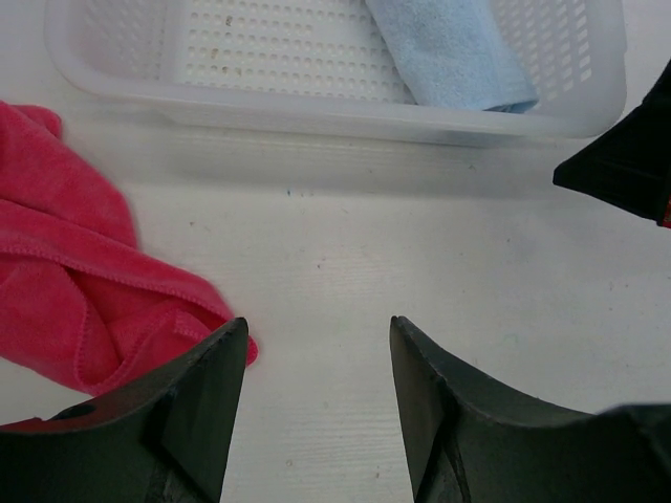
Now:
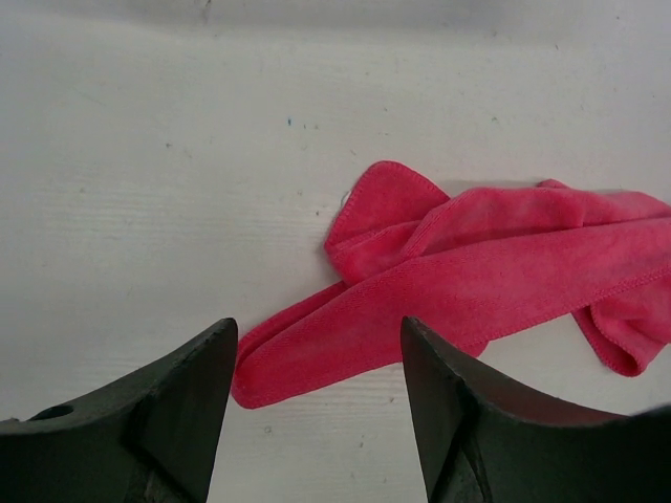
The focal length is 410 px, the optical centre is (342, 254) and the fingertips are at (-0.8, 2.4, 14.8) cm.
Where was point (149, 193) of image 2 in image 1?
[178, 263]
